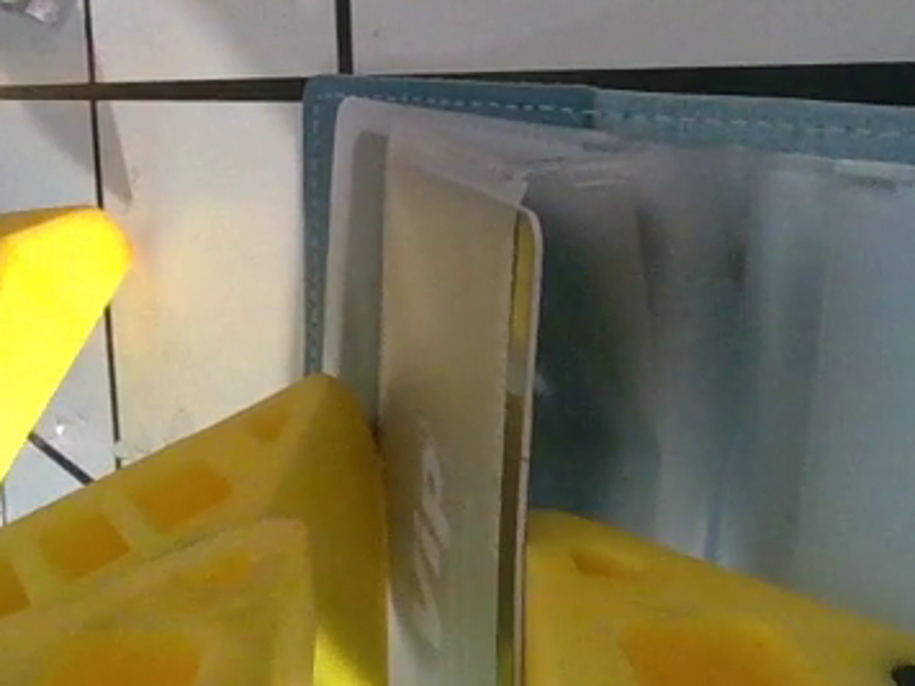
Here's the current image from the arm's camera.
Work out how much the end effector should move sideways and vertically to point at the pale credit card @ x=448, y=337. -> right: 0.5 cm; up: 1.3 cm
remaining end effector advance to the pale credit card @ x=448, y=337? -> 1.8 cm
